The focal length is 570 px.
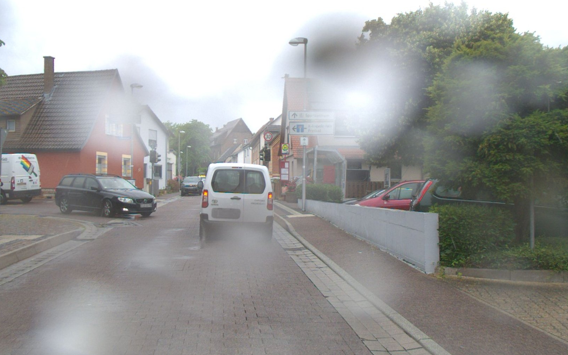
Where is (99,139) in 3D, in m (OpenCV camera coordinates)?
(-11.39, -2.22, 35.04)

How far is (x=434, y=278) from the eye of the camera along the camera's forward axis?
8.48m

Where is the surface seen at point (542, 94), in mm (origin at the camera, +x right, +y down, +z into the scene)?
(3755, -1147, 8303)

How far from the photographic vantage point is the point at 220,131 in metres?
13.0

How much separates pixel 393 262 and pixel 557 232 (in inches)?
129

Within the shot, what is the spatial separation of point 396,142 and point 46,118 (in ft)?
74.5

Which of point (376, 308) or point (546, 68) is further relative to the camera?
point (546, 68)

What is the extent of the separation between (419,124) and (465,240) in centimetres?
1650

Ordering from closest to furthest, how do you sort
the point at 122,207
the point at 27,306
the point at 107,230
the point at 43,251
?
the point at 27,306 < the point at 43,251 < the point at 107,230 < the point at 122,207

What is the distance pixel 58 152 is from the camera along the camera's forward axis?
33590 millimetres

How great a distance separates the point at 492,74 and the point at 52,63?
1347 inches

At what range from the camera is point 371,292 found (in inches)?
296

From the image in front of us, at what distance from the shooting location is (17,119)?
35.0 m

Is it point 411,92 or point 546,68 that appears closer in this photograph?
point 546,68

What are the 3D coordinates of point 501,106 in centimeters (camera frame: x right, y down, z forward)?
(313, -98, 822)

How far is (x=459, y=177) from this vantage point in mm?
8853

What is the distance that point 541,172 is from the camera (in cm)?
837

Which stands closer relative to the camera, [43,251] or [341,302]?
[341,302]

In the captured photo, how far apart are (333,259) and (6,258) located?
566 centimetres

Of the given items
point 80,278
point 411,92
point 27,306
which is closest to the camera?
point 27,306

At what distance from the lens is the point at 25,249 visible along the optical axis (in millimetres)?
10565

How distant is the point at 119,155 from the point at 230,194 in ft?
85.7

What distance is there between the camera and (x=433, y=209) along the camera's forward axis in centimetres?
929
